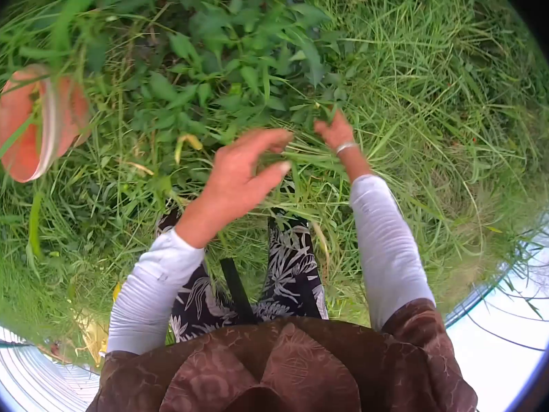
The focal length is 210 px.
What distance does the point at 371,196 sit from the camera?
31.2 cm

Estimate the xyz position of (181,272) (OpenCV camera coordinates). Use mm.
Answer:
(-113, 83, 233)

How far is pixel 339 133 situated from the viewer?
0.40m

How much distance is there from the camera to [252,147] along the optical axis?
8.59 inches

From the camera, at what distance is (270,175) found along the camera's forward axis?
0.23 m

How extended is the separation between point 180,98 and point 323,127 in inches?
11.15

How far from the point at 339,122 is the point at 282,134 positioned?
0.769 feet

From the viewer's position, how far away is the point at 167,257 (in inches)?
8.75

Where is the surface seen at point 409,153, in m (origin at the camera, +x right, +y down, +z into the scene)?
(0.421, -0.160, 0.542)

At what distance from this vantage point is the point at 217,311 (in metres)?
0.43

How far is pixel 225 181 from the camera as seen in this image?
21.7 cm

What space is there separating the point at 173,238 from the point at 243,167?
12.1 cm

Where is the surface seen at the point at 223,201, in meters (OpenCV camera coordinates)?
(-0.054, -0.005, 0.221)

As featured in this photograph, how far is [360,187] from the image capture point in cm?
32.9

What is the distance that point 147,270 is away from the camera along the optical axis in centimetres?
22.4
